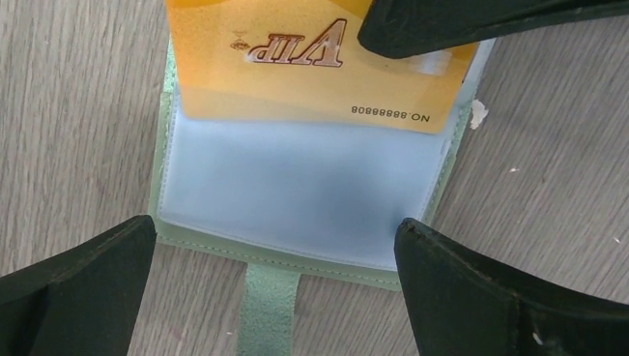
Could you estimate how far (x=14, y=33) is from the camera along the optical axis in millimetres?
128

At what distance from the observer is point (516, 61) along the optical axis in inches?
5.76

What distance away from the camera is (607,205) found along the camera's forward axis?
0.556 feet

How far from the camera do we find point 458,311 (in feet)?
0.331

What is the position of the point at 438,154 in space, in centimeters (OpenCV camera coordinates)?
(4.3, -0.8, 15.0)

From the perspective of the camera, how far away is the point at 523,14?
93mm

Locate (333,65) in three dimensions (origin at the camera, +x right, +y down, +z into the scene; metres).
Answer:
(0.006, -0.034, 0.126)

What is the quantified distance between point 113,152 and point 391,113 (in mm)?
98

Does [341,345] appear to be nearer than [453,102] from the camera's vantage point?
No

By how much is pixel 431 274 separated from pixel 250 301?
0.260 feet

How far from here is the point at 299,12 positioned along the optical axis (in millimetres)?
114

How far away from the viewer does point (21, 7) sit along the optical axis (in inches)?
4.94

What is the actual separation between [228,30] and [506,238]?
13.1 cm

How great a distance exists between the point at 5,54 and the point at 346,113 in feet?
0.379

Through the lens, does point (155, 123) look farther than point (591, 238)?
No

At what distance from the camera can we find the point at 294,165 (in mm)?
147

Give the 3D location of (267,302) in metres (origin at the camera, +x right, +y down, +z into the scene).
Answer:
(-0.019, 0.050, 0.167)

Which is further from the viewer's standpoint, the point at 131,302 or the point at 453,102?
the point at 453,102

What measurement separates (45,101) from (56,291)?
0.084m

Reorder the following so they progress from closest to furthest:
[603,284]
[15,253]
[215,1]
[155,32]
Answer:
[215,1] < [155,32] < [15,253] < [603,284]

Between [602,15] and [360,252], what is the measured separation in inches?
4.12

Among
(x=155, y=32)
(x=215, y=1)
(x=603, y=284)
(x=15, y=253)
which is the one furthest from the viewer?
(x=603, y=284)

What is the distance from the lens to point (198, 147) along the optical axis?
0.143 m
